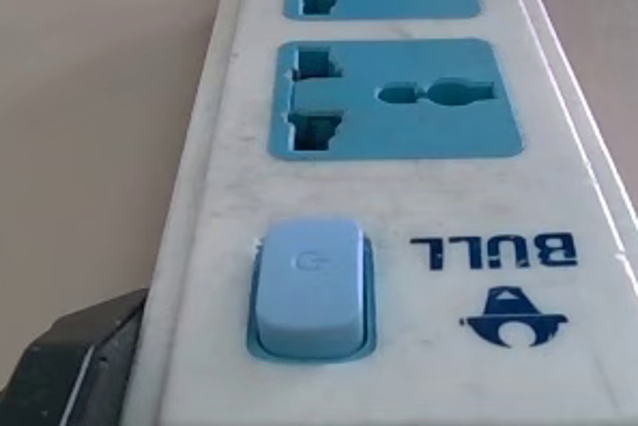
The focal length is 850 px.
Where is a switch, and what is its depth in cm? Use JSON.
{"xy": [312, 287], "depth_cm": 8.5}
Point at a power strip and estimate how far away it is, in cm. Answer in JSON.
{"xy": [417, 371], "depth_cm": 8.0}
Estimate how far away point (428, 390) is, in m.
0.08
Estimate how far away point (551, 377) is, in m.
0.08
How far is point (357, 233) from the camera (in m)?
0.09
